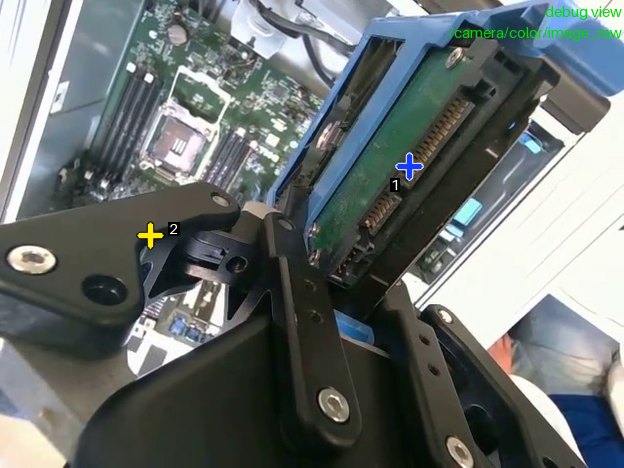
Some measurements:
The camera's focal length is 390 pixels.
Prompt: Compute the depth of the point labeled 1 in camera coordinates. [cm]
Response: The estimated depth of the point labeled 1 from the camera is 10.2 cm.

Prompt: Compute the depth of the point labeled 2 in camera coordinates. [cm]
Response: The range from the camera to the point labeled 2 is 8.4 cm.

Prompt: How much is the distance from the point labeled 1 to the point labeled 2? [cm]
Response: As the crow flies, the point labeled 1 to the point labeled 2 is 6.6 cm.

